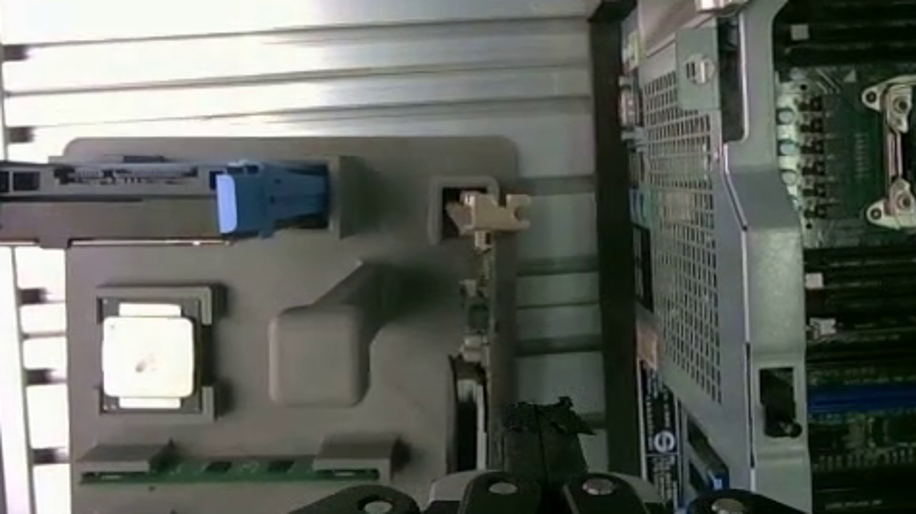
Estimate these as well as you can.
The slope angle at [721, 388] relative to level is 90 deg.
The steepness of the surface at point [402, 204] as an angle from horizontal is 1 deg.
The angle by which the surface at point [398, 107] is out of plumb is 90 deg.
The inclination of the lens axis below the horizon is 83 deg.
